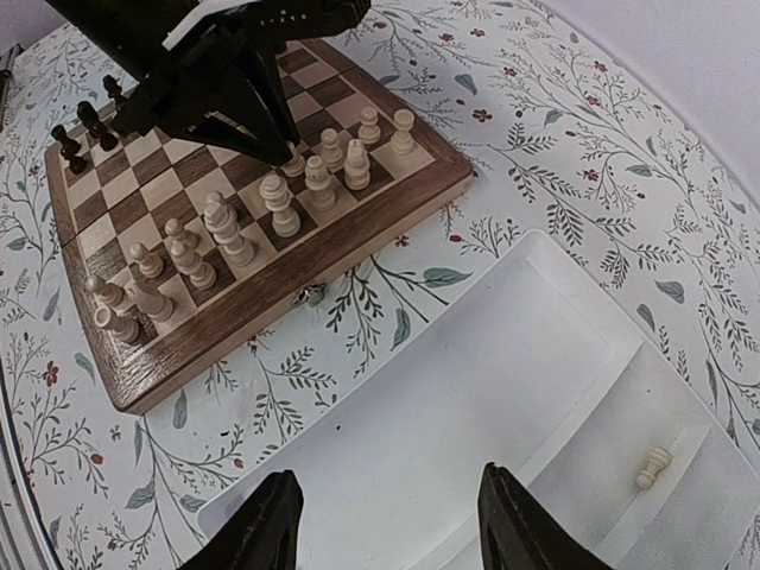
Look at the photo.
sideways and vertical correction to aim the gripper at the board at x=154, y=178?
Left: 17.2 cm; up: 4.4 cm
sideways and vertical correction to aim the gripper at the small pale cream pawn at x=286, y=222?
Left: 5.8 cm; up: 1.8 cm
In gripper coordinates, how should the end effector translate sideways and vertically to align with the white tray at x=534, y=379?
Right: 9.5 cm; down: 6.9 cm
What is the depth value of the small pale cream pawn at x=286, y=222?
23.8 cm
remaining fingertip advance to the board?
21.4 cm
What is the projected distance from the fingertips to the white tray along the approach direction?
12.6 cm
